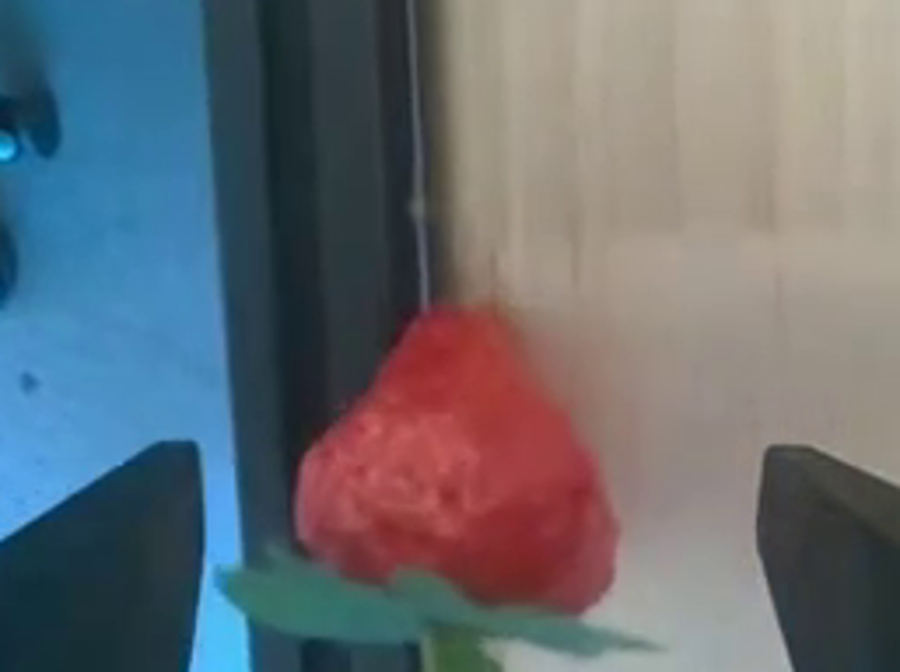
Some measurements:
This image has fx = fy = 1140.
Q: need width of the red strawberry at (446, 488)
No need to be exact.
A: 3 centimeters.
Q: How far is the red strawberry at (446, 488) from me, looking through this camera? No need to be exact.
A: 11 centimeters.
